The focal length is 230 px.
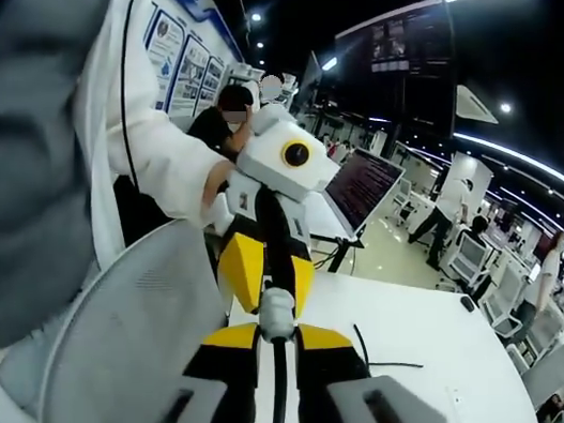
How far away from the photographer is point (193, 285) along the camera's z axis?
13.34 inches

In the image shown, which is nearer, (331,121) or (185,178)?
(185,178)

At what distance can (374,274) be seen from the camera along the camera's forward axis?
227.0 cm

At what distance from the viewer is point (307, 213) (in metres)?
0.70

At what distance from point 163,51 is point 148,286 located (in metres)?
2.28

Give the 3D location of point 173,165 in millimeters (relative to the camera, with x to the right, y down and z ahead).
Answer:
(-141, -62, 269)

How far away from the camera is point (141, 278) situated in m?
0.23

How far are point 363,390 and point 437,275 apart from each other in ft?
11.90

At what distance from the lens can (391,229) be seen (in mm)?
3842

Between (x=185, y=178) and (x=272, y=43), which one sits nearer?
(x=185, y=178)

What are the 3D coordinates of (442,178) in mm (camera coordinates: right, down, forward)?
(3953, -886, 4532)

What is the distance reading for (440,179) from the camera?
453.3cm

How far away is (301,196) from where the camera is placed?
0.23 meters

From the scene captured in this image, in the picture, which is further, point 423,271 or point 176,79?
point 423,271

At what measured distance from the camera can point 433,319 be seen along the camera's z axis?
1.996 feet

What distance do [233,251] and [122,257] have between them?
0.16 meters

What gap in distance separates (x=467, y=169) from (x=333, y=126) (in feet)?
12.01
